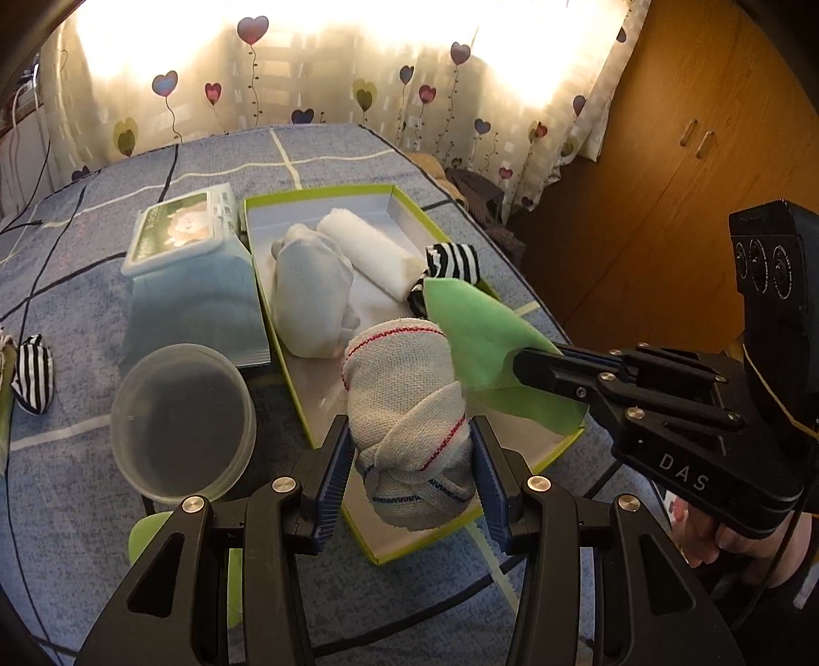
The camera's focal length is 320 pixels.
Q: What distance separates the green-rimmed box near [314, 380] from the knotted cream cloth near [405, 403]?
A: about 3.6 inches
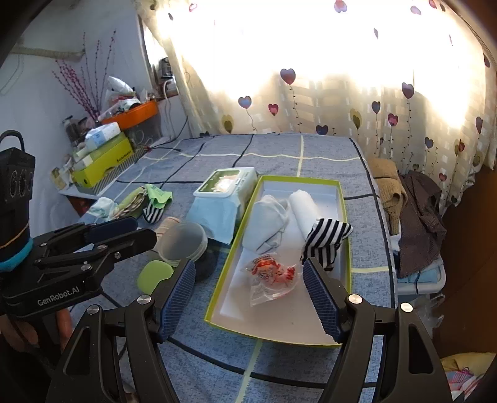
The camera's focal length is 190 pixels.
Q: What distance separates the white towel near [268, 220] from the tray near [285, 319]?
A: about 5.3 inches
